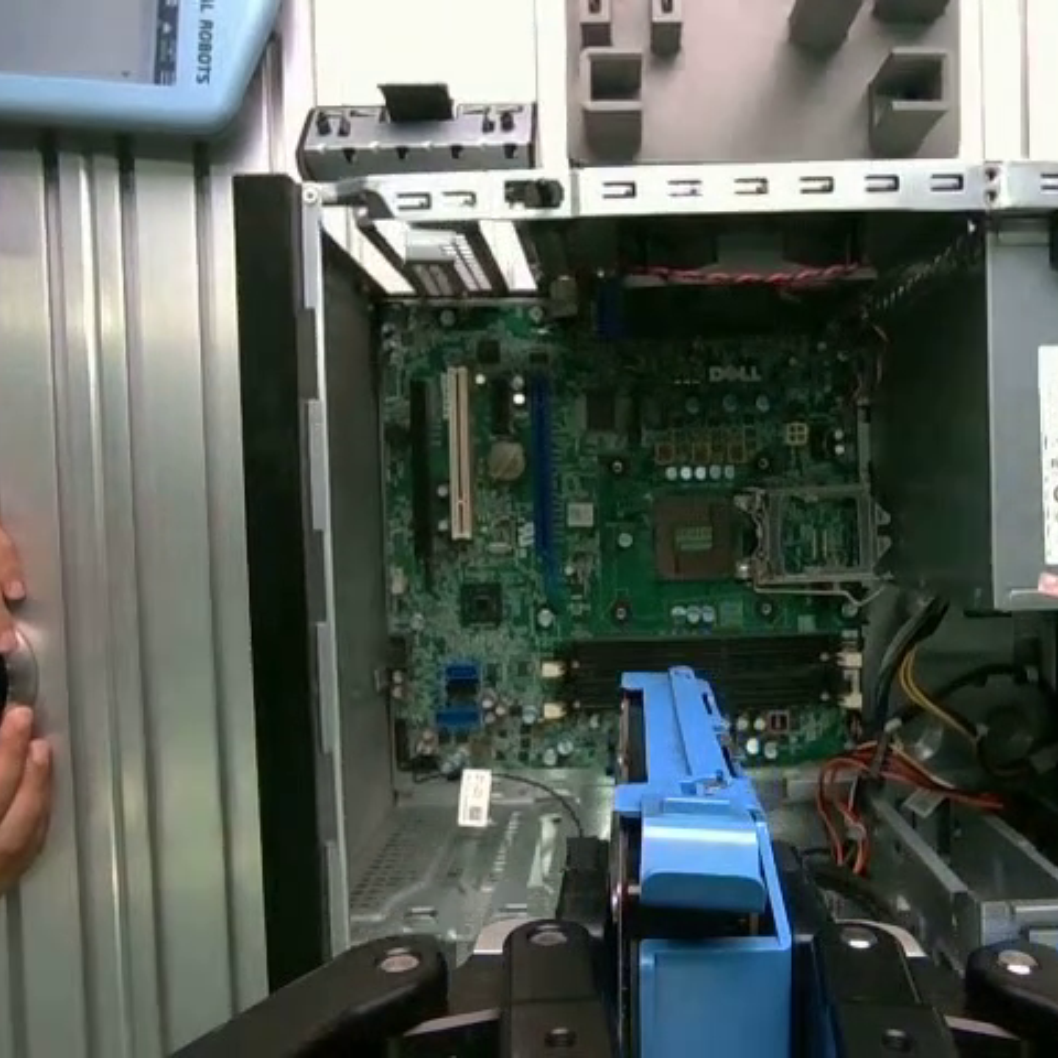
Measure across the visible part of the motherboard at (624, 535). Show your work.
Physical span ≈ 24.6 cm
Edges: (388, 539), (877, 531)
Span in pixels = √((877 − 388)² + (539 − 531)²) = 489 px
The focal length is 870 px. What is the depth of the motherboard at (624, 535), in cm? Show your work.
Depth = focal length × physical span ÷ span in pixels = 870 × 24.6 ÷ 489 = 43.8 cm
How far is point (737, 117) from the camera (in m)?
0.455
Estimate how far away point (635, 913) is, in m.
0.122
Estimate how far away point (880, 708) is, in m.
0.442
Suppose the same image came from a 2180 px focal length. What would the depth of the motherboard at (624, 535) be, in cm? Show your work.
Depth = focal length × physical span ÷ span in pixels = 2180 × 24.6 ÷ 489 = 109.7 cm
